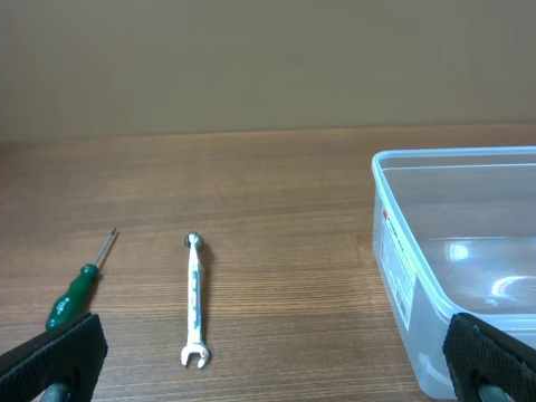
From the hand's current position, the wrench near (195, 346) is to the left.
I need to move sideways to line up with the green-handled screwdriver near (69, 305), and the move is 17.2 cm left.
Seen from the wrist camera, the wrench near (195, 346) sits off the gripper axis vertically, at 14.3 cm down.
In the gripper's forward direction, the gap from the tips to the wrench near (195, 346) measures 12.4 cm.
The axial distance from the jaws to the green-handled screwdriver near (69, 305) is 15.7 cm.
